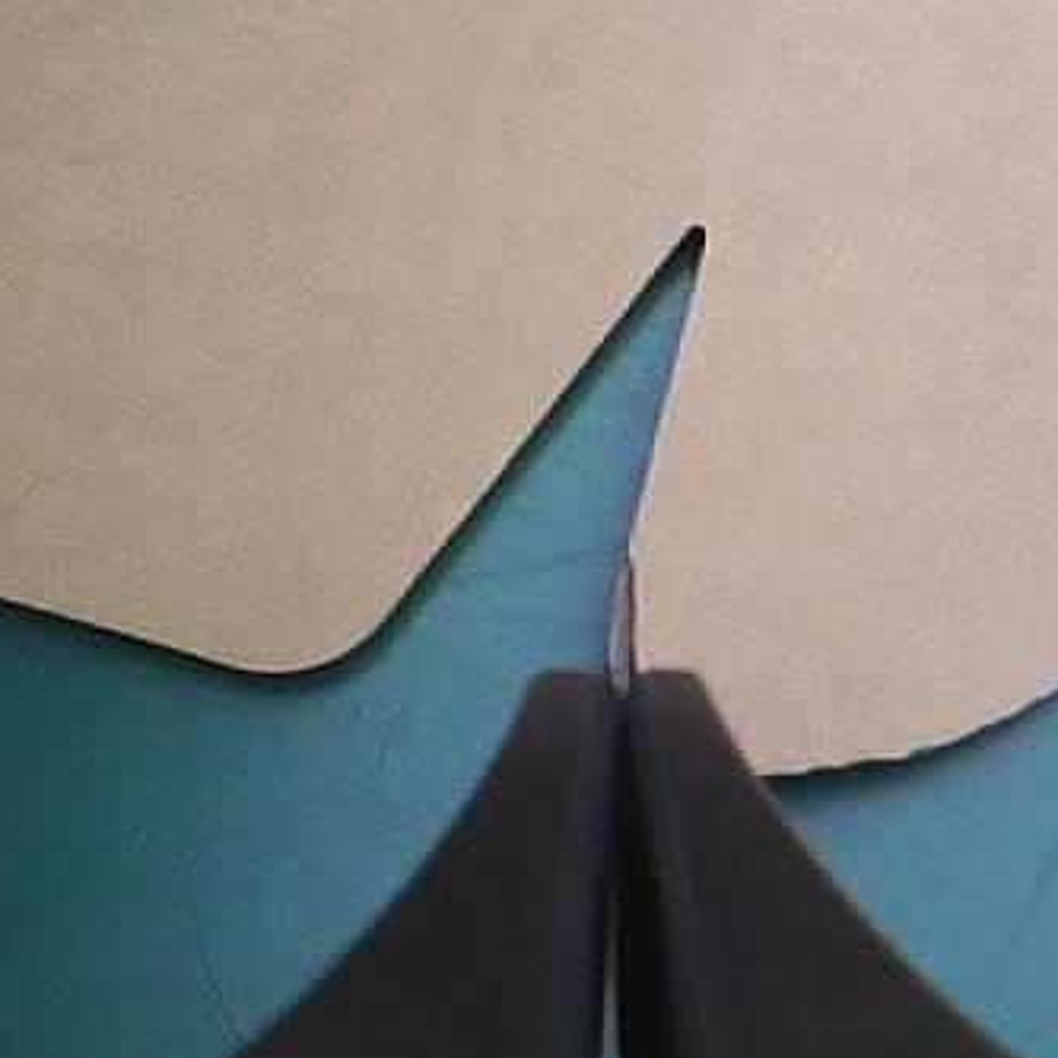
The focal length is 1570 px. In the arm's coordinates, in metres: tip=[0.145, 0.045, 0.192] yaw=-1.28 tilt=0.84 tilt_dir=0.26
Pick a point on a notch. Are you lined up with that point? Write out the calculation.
Notch: at (684, 268)
Spot straight below the gripper: (573, 965)
Gap right in the picture ≈ 0.017 m
Gap up in the picture ≈ 0.113 m
Picture right, in the arm's axes = (cos(yaw), sin(yaw)) = (cos(-1.28), sin(-1.28)) = (0.287, -0.958)
Picture up, in the arm's axes = (-sin(yaw), cos(yaw)) = (0.958, 0.287)
Move = gap right × picture right + gap up × picture up = 0.017 × (0.287, -0.958) + 0.113 × (0.958, 0.287) = (0.113, 0.016) m
Target = tip + move = (0.145, 0.045) + (0.113, 0.016) = (0.258, 0.061) m
Length of the move = √(0.113² + 0.016²) = 0.114 m
Lined up (within 0.02 m)? 0.114 ≥ 0.02, so no
